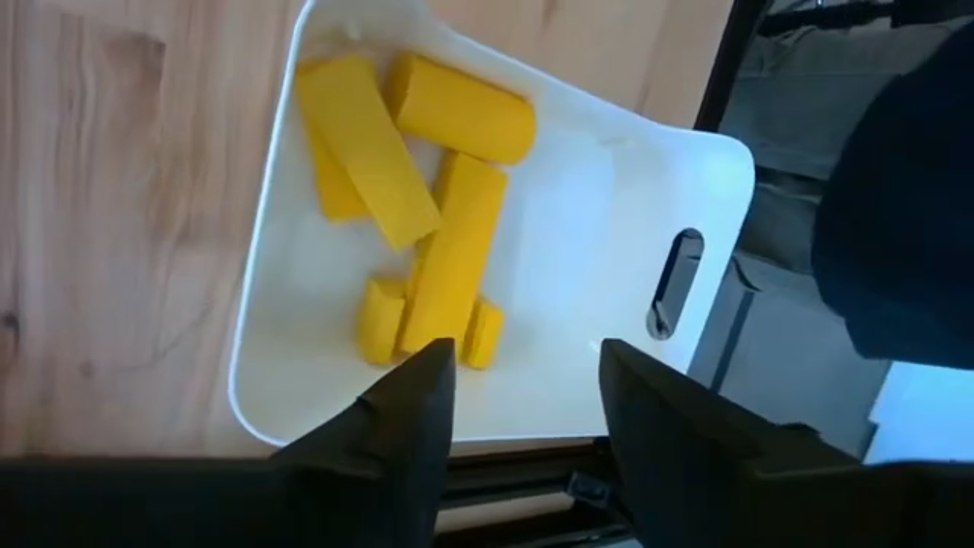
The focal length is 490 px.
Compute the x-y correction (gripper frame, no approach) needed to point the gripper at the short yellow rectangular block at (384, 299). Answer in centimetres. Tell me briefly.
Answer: It's 5.6 centimetres left and 2.5 centimetres down.
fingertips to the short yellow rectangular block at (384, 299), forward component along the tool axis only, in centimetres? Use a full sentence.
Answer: The fingertips would draw level with the short yellow rectangular block at (384, 299) after a forward move of 9.9 centimetres.
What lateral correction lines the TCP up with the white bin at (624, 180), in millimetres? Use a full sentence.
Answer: Laterally, the white bin at (624, 180) lies away from the gripper tips by 63 millimetres right.
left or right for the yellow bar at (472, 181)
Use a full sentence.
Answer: Measured against the claw, the yellow bar at (472, 181) lies left.
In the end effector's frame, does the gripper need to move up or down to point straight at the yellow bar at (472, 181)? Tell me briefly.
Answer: Go up.
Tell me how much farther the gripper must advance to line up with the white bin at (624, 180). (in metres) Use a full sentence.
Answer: Looking down the gripper's axis, the fingertips are behind the white bin at (624, 180) by 0.175 metres.
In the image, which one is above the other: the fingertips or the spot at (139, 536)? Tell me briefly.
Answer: The fingertips appear above the spot at (139, 536) in the image.
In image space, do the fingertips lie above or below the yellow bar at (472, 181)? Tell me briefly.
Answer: In the photo, the fingertips are below the yellow bar at (472, 181).
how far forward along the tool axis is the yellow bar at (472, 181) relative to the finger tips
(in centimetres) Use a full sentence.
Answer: The remaining forward travel before the fingers are even with the yellow bar at (472, 181) is 12.3 centimetres.
